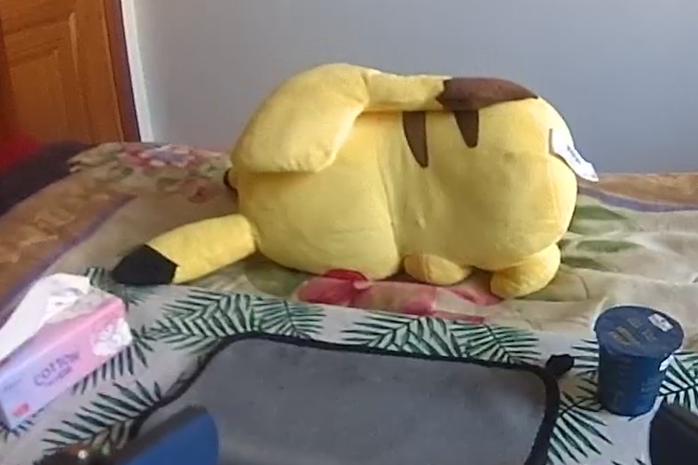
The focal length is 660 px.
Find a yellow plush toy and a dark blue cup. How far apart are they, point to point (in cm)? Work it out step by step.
Yellow plush toy: pixel (407, 199), depth ≈ 68.2 cm
Dark blue cup: pixel (638, 358), depth ≈ 45.0 cm
Difference across the image ≈ 21.9 cm
Depth difference = 68.2 - 45.0 = 23.2 cm
Distance = √(difference across the image² + depth difference²) = √(21.9² + 23.2²) = 31.9 cm
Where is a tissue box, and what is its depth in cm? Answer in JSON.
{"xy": [48, 363], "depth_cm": 47.7}
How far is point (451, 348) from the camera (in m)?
0.567
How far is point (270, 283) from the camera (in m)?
0.697
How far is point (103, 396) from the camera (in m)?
0.501
